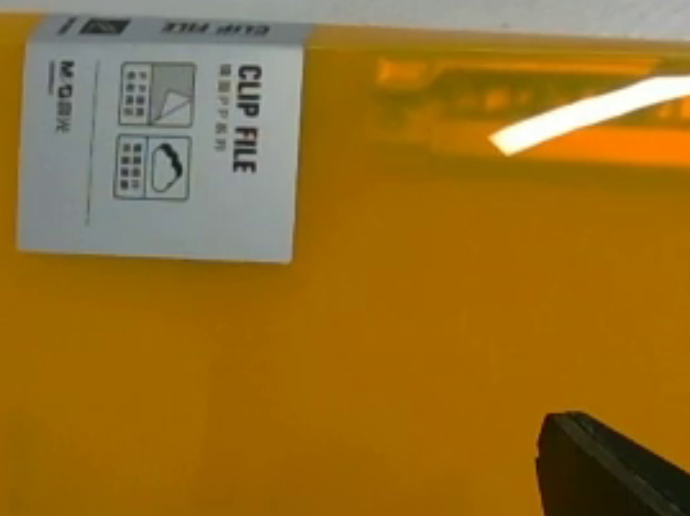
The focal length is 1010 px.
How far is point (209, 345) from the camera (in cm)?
25.0
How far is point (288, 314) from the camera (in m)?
0.248
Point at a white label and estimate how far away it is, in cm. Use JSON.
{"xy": [162, 124], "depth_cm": 24.4}
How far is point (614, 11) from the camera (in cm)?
24.6
